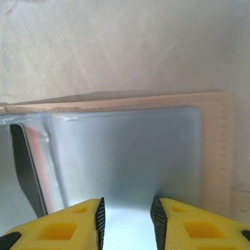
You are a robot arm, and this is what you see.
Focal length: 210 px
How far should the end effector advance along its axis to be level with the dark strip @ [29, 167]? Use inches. Approximately 1.0 in.
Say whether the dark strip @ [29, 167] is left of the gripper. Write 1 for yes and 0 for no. 1
